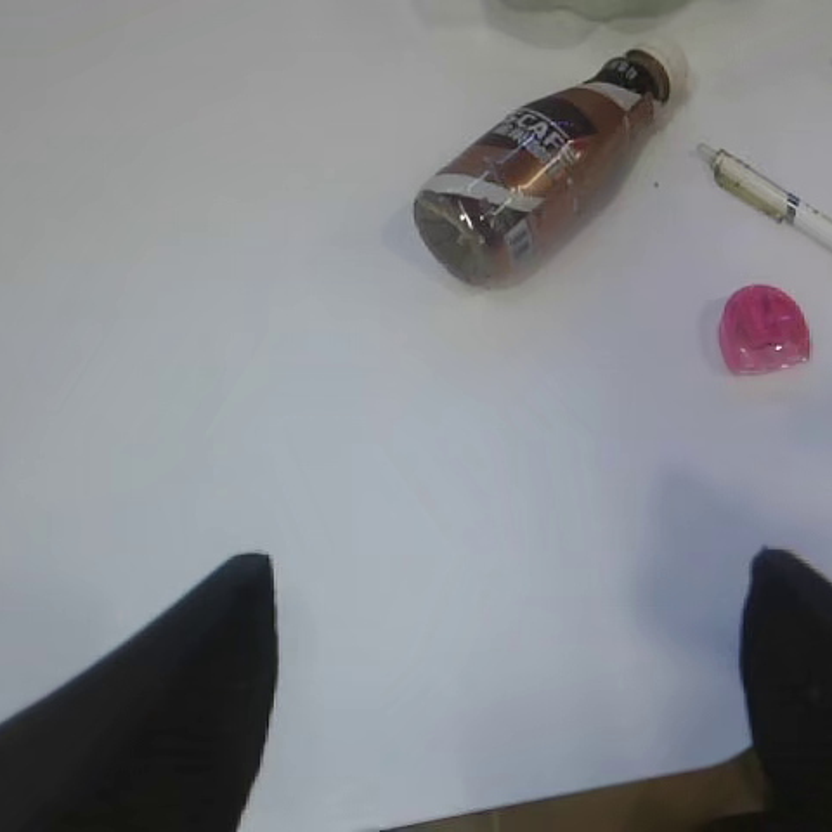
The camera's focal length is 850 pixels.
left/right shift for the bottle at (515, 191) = right by 0.6 cm
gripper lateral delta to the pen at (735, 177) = right by 12.1 cm
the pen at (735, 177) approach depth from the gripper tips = 35.0 cm
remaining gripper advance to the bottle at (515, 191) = 29.4 cm
